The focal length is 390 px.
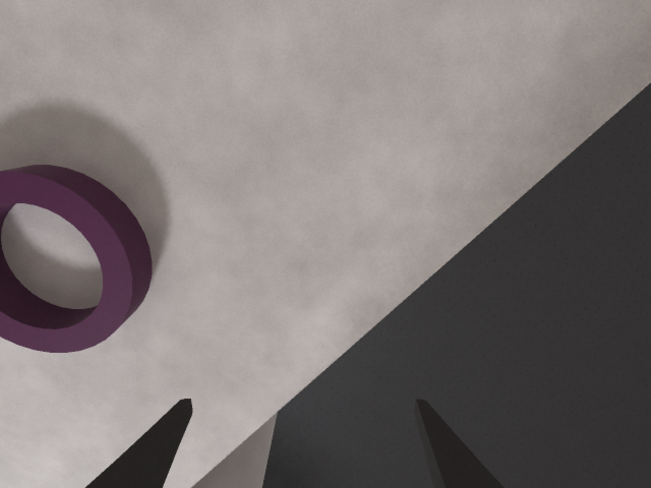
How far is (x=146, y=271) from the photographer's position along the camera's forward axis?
231 mm

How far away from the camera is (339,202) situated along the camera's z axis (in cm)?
22.0

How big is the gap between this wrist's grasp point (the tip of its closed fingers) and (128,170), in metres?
0.169

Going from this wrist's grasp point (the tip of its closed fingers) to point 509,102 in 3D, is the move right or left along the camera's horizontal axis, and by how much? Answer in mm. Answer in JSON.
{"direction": "right", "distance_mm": 102}

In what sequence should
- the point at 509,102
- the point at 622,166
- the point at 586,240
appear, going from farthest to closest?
the point at 586,240
the point at 622,166
the point at 509,102

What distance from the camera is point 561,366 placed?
112.2cm

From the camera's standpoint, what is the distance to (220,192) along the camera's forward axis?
220 millimetres

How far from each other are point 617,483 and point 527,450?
34.0cm

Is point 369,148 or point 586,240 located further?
point 586,240

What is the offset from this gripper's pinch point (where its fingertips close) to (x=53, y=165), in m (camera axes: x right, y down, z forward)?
(-0.147, -0.095, 0.097)

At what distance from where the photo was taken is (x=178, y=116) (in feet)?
0.678

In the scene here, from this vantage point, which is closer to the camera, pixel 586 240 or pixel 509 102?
pixel 509 102

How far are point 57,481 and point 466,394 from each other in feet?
3.637

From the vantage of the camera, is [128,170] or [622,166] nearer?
[128,170]

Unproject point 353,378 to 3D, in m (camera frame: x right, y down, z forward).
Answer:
(0.084, 0.406, 1.162)

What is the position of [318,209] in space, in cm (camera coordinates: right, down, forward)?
(-0.4, -2.0, 22.1)

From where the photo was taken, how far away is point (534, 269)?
102.5cm

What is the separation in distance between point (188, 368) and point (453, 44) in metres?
0.251

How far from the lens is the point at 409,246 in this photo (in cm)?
22.7

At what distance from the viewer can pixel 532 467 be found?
1.254 metres

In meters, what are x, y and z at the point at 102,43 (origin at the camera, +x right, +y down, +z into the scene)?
(-0.114, -0.102, 0.196)

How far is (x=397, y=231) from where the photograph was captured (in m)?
0.224

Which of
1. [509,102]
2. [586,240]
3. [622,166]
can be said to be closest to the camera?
[509,102]

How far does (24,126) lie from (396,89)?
7.96 inches

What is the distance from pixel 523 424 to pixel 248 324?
4.151 feet

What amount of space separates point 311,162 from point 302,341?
0.115 metres
